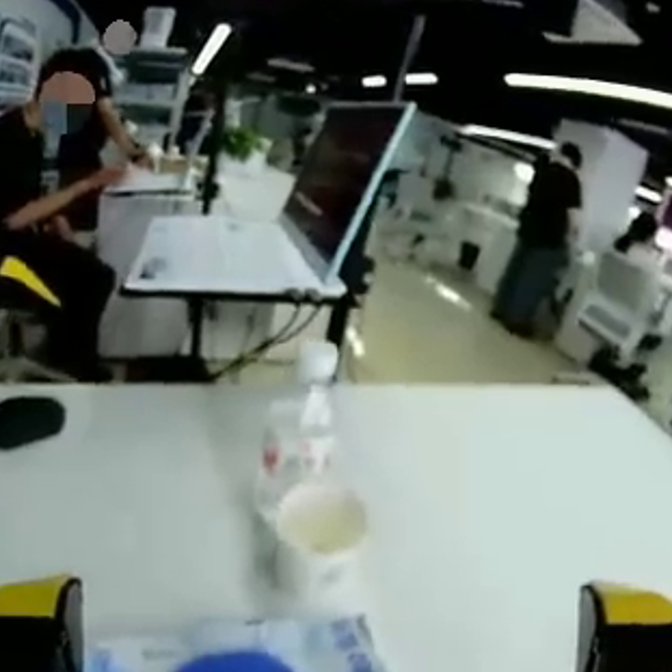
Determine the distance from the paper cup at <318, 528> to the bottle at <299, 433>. ~2.9 in
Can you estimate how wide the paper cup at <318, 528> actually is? Maybe 2.5 in.
